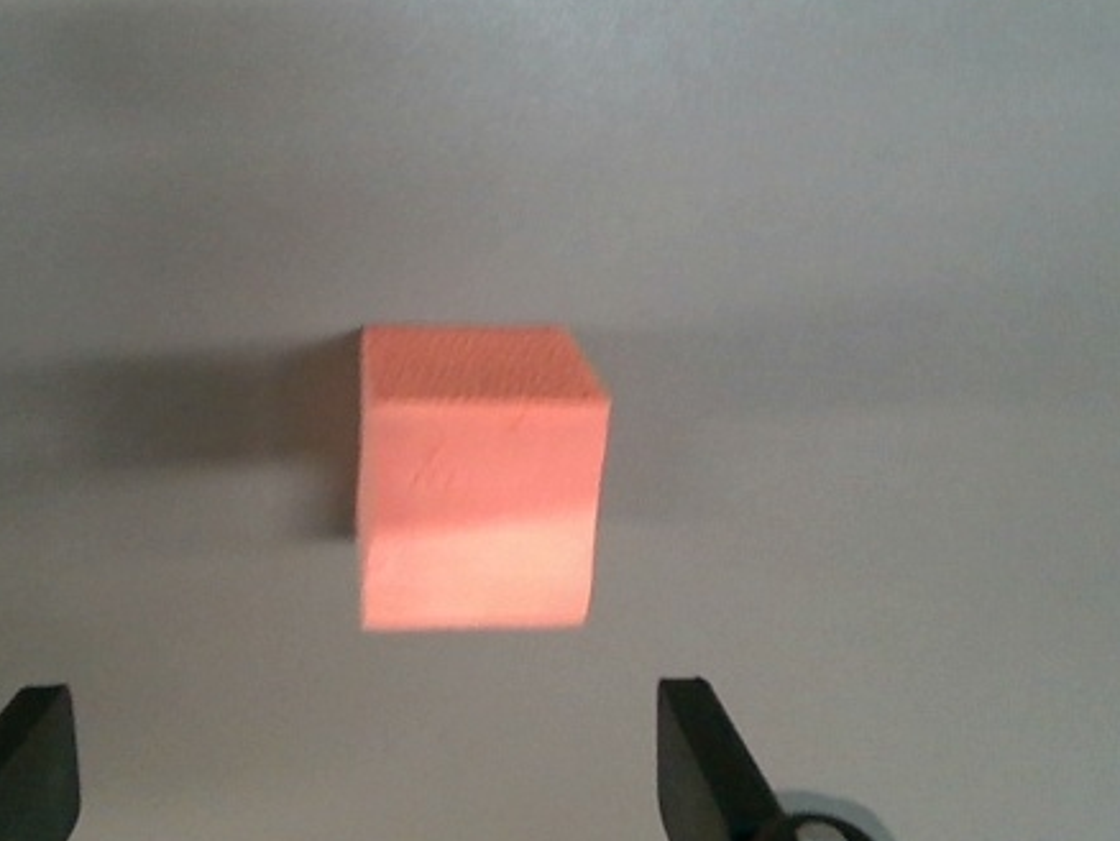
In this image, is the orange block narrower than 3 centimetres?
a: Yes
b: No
b: No
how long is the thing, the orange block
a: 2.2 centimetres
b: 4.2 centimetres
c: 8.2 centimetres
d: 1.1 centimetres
c: 8.2 centimetres
